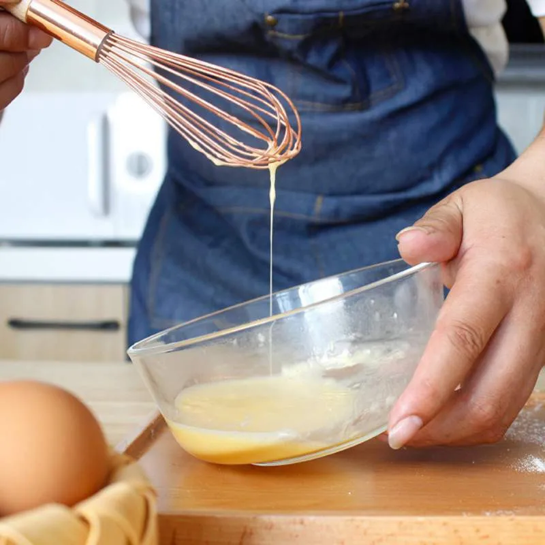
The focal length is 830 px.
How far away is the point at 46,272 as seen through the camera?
1643 mm

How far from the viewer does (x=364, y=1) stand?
846 millimetres

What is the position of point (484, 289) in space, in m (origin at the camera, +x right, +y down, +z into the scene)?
(0.14, 0.01, 0.54)

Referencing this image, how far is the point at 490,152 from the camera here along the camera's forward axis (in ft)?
3.10

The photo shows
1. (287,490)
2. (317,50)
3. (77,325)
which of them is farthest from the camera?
(77,325)

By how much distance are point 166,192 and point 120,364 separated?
230 millimetres

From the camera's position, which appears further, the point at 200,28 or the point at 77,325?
the point at 77,325

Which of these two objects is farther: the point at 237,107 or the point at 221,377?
the point at 237,107

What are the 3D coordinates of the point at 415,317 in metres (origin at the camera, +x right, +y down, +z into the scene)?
(0.09, 0.03, 0.53)

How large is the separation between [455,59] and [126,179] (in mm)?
922

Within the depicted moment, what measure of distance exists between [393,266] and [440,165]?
300mm

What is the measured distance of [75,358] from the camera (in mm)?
1671

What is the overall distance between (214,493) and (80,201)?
131 cm

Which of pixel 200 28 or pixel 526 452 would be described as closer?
pixel 526 452

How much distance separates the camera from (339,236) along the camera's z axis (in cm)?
91

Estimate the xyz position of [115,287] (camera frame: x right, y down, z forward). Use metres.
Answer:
(-0.31, 0.03, 1.63)

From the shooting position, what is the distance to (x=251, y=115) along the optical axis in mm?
883

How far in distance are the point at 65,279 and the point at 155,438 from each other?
1091 mm

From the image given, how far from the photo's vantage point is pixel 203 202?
966 millimetres

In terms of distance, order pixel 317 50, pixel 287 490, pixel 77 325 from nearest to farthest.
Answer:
pixel 287 490 < pixel 317 50 < pixel 77 325

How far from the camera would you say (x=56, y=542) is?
30 centimetres

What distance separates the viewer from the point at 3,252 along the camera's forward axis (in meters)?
1.64
